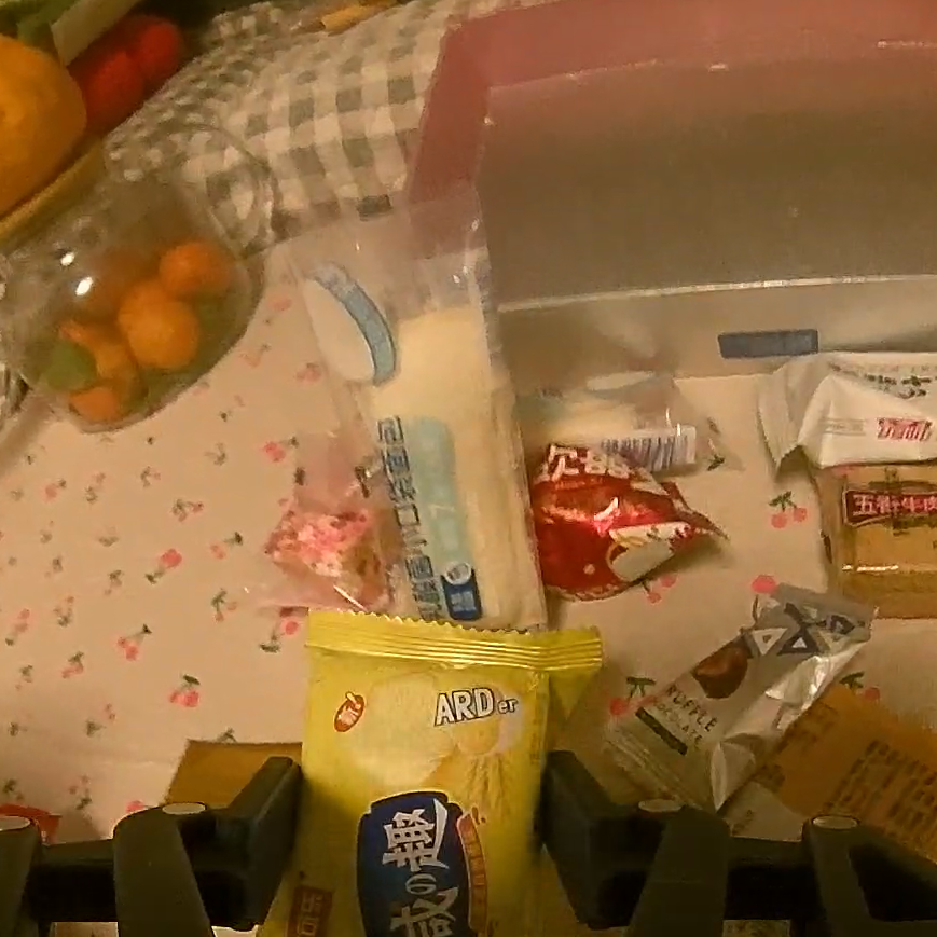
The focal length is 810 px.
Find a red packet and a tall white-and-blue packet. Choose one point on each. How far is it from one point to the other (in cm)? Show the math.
Red packet: pixel (615, 526), depth ~ 19.4 cm
Tall white-and-blue packet: pixel (442, 462), depth ~ 18.6 cm
Difference in the image plane ~ 4.5 cm
Depth difference = 19.4 - 18.6 = 0.8 cm
Distance = sqrt(difference in the image plane**2 + depth difference**2) = sqrt(4.5**2 + 0.8**2) = 4.6 cm
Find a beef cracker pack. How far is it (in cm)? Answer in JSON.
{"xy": [917, 526], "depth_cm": 16.6}
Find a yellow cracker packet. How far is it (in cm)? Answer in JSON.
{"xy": [431, 796], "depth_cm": 13.0}
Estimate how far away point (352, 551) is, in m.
0.239
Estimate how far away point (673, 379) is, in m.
0.244
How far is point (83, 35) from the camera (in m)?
0.558
